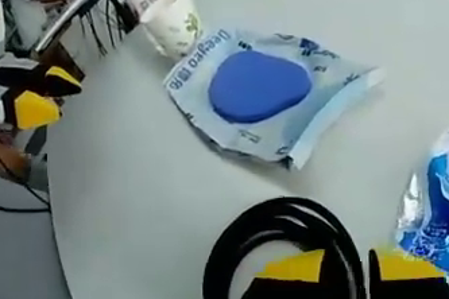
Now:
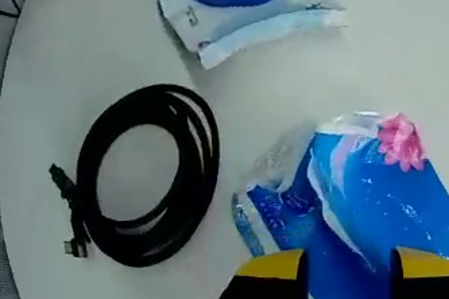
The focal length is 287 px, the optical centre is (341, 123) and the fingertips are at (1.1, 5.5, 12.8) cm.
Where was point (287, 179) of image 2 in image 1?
[427, 212]
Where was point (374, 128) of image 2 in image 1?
out of view
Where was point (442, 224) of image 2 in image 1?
out of view
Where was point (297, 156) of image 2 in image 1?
[423, 190]
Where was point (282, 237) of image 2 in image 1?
[443, 261]
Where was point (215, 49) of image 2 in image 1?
[299, 147]
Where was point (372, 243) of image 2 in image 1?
out of view
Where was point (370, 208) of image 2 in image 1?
out of view
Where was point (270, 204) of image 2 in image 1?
[420, 242]
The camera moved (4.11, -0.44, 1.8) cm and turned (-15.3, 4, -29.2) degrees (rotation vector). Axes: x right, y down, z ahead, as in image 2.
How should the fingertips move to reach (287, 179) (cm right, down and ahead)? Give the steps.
Match in image 1: (427, 212)
Lens distortion: small
With the camera's turn undone = (427, 212) rotated by (15.3, -4, 29.2) degrees = (370, 158)
Parallax in x = 370 - 287 = 83 px
Pixels from centre = 370 - 341 = 29 px
Depth = (focal length × move right - pixels from centre × move ahead) / parallax = (287 × 4.11 - 29 × 1.8) / 83 = (1179.57 - 52.2) / 83 = 1127.37 / 83 = 13.6 cm
Right of the camera ≈ -2.6 cm
Down from the camera ≈ 2.8 cm
From the fingertips = (right, down, depth) - fingertips = (-2.6, 2.8, 13.6) - (1.1, 5.5, 12.8) = (-3.7, -2.7, 0.8) cm
Between the fingers? no
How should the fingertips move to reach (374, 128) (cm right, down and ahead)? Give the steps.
Match in image 1: out of view, so can't triangulate
Estimated depth ≈ 14.8 cm
Right of the camera = (x - centre x) × depth / focal length = (374 - 341) × 14.8 / 287 = 1.7 cm
Down from the camera = (y - centre y) × depth / focal length = (128 - 123) × 14.8 / 287 = 0.3 cm
From the fingertips = (right, down, depth) - fingertips = (1.7, 0.3, 14.8) - (1.1, 5.5, 12.8) = (0.6, -5.2, 2.0) cm
Between the fingers? no
